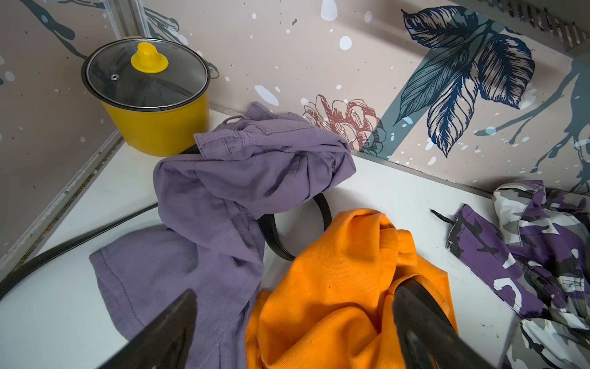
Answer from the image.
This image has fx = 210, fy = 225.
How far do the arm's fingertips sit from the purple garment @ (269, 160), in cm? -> Estimated at 24.5 centimetres.
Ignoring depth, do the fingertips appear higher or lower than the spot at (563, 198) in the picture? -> In the picture, the fingertips appear lower than the spot at (563, 198).
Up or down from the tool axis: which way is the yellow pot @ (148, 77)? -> Shift up.
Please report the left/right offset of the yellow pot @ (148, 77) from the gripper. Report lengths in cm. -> I'd say 22.2 centimetres left.
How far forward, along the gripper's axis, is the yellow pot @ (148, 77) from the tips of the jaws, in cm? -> The yellow pot @ (148, 77) is 28.7 centimetres ahead.
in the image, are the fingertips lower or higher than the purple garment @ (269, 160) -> The fingertips are lower in the image.
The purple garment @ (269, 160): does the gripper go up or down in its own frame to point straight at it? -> Move down.
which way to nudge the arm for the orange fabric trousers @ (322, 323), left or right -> I'd say right.
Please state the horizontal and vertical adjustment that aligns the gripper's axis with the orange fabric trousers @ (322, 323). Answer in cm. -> Shift 3.3 centimetres right and 15.2 centimetres down.
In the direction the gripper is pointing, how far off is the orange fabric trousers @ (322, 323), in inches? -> Something like 3.1 inches.
